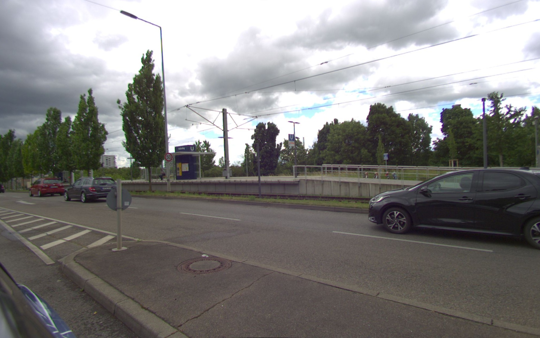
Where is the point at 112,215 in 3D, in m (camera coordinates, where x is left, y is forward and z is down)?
(5.58, 10.19, 1.69)

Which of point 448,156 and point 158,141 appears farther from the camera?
point 448,156

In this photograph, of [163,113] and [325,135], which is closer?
[163,113]

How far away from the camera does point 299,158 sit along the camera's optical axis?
37.9 m

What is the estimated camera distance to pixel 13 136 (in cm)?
5238

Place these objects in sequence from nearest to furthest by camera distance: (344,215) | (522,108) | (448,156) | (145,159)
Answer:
(344,215) < (145,159) < (522,108) < (448,156)

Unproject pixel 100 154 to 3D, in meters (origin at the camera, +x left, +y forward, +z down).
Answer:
(16.02, 27.18, -1.26)

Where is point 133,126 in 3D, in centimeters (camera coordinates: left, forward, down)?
(940, 1992, -290)

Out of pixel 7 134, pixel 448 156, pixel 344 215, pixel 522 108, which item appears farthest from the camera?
pixel 7 134

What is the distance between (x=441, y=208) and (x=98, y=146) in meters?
30.3

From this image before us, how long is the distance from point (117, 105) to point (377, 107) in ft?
116

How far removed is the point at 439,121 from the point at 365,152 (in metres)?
12.7

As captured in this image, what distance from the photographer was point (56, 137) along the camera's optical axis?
114 ft

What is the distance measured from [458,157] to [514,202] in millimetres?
35934

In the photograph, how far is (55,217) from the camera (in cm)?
1037

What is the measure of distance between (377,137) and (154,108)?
2907 cm

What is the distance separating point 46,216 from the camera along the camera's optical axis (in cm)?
1084

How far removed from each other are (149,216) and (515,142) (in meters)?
29.7

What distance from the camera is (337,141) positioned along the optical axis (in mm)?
38886

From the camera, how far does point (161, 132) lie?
20.9m

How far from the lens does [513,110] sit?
24.8 m

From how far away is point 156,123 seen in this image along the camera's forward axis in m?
20.4
